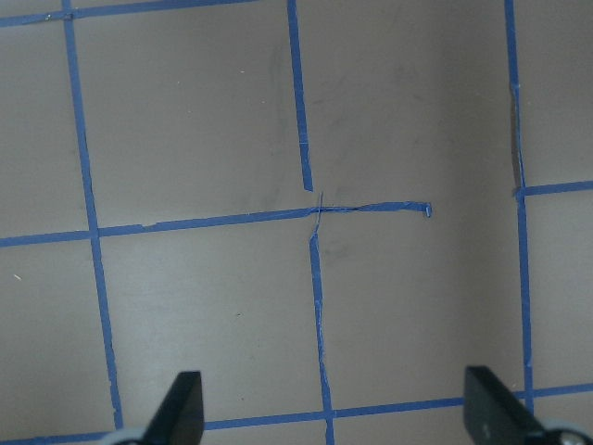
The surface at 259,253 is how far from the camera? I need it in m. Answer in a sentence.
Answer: The camera is separated from the surface at 259,253 by 0.490 m.
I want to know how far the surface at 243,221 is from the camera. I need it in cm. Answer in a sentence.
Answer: The camera is separated from the surface at 243,221 by 48.6 cm.
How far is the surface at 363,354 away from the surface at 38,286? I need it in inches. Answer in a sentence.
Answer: The segment joining the surface at 363,354 and the surface at 38,286 has a length of 15.1 in.
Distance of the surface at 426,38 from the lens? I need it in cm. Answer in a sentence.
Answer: In camera coordinates, the surface at 426,38 has a depth of 46.9 cm.
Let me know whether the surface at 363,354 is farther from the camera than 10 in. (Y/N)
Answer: Y
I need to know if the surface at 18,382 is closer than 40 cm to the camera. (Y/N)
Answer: N
